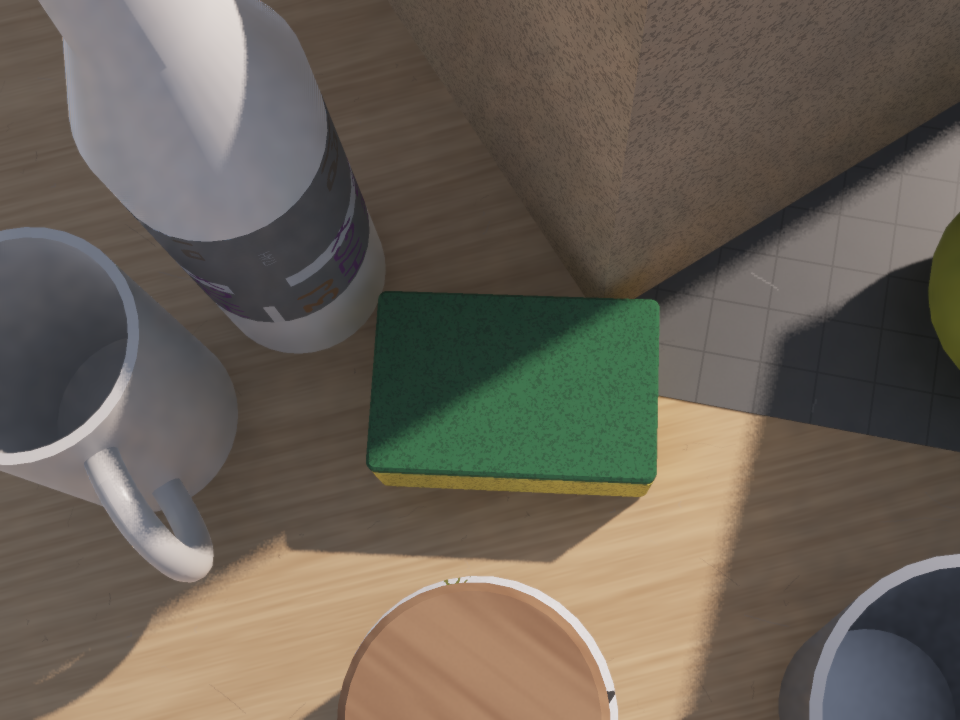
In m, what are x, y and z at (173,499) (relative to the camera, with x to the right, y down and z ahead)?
(-0.097, 0.044, 0.377)

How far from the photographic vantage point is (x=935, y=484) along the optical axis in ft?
1.292

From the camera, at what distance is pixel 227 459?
409mm

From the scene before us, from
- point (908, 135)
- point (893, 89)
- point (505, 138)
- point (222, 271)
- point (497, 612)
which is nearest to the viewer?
point (497, 612)

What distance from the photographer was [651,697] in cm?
38.2

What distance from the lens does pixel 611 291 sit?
387 mm

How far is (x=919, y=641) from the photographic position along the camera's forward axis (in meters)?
0.373

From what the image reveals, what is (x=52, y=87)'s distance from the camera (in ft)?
1.471

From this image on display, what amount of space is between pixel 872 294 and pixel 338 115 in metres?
0.201

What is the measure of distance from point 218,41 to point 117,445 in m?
0.124

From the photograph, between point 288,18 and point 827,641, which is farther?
point 288,18

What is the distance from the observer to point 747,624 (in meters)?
0.386

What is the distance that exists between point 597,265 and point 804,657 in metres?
0.131

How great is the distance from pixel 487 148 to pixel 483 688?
0.745 feet

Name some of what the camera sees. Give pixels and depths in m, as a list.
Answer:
- sponge [515, 393]: 0.372 m

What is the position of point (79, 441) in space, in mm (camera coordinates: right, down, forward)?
(-104, 21, 308)

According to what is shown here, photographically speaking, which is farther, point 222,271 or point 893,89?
point 893,89

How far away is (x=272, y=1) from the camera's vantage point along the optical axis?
1.483 feet
